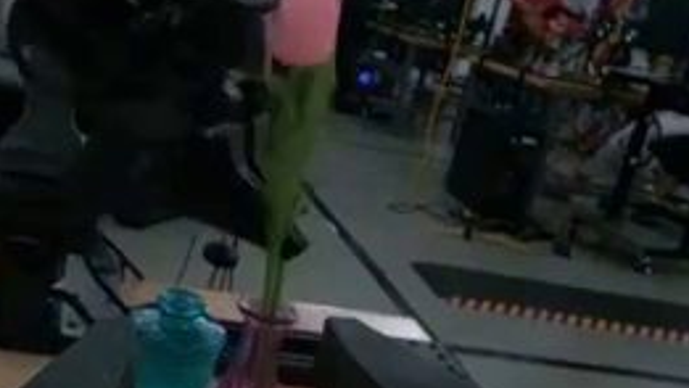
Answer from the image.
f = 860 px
Looking at this photo, what's the depth of pixel (318,267)? Use a full sentence. The camera's distance to pixel (318,267) comes out to 3.55 metres.
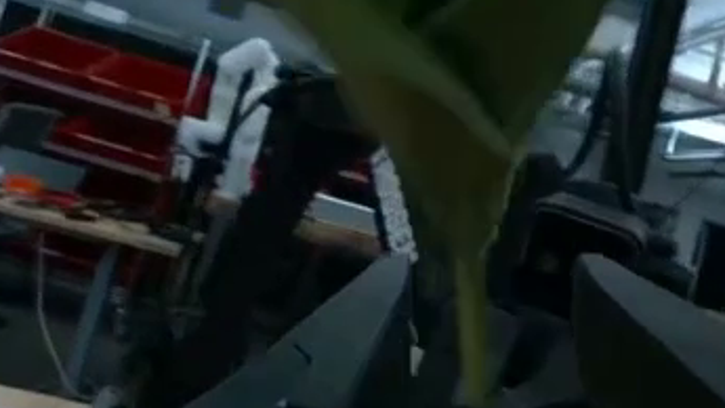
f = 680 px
Looking at this photo, what's the depth of pixel (45,55)? Use a full sentence. The camera's distance to pixel (45,55) comes out to 3.63 metres.
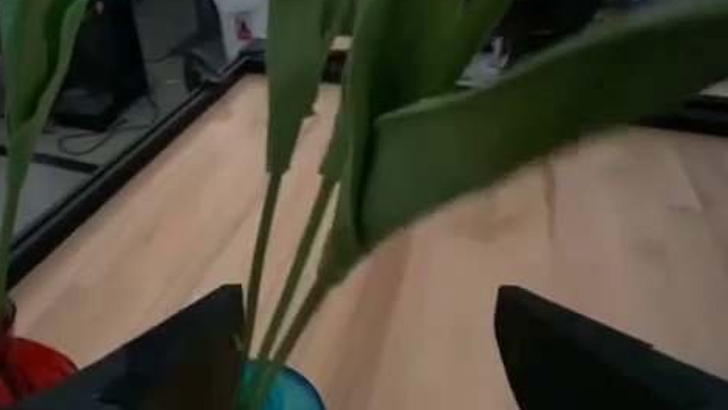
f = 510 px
Looking at this photo, what's the depth of pixel (385,337)? Use a full sentence. The camera's distance to pixel (385,337) comes out to 0.34 metres.
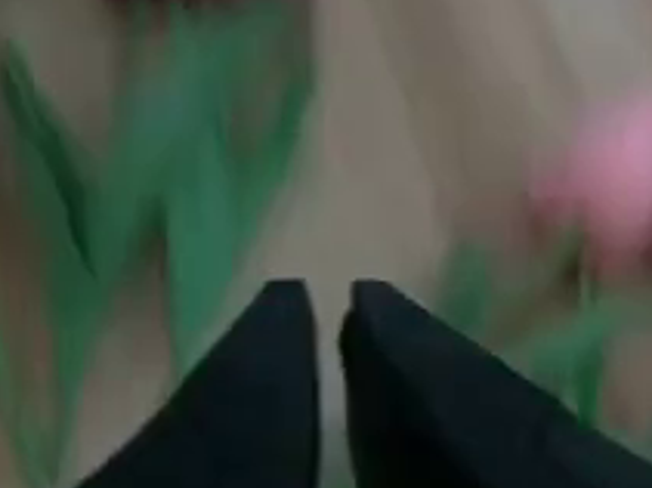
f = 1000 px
Looking at this photo, what's the depth of pixel (254,332)? Use a full sentence. The camera's distance to pixel (254,332) comes out to 0.09 metres.
